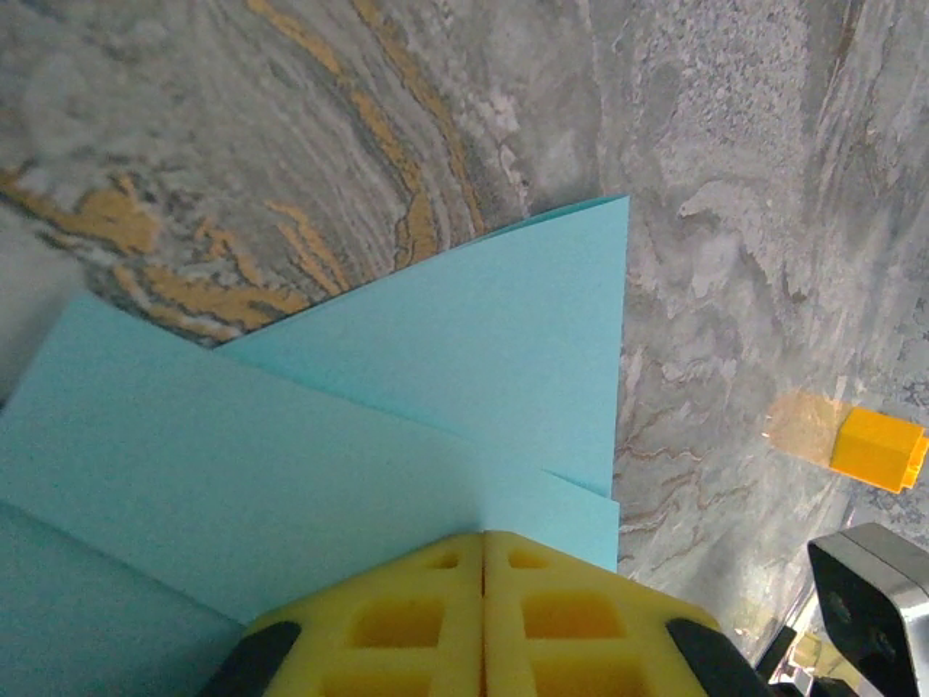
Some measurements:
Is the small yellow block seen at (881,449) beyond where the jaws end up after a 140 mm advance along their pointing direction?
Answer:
Yep.
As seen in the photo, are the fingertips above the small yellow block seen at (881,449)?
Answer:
Nope.
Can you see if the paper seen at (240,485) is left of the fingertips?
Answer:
Yep.
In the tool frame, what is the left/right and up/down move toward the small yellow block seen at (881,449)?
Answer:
Right 0.244 m, then down 0.129 m.
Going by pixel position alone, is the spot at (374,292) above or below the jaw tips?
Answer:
Above.
